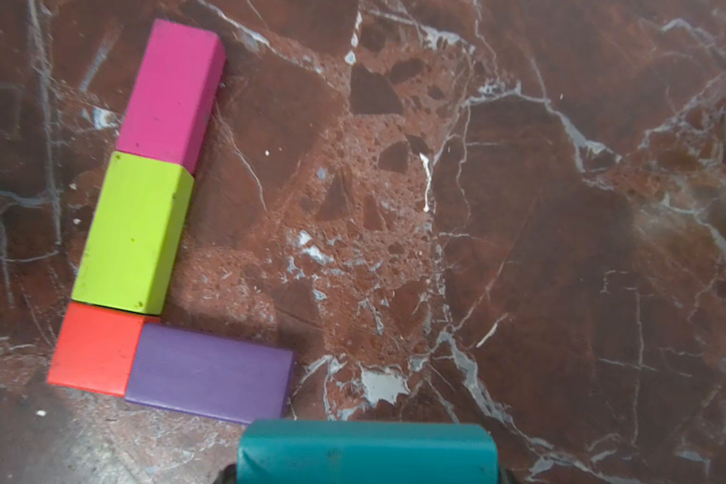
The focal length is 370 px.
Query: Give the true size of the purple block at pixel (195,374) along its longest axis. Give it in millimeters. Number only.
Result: 60
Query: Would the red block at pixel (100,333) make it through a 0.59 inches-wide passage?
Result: No
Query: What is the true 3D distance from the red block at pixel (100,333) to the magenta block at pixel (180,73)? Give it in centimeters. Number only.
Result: 10.7
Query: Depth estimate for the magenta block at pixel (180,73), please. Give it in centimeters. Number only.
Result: 16.1
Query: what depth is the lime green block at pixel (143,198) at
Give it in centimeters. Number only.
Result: 15.2
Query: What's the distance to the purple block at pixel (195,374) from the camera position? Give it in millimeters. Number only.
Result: 144
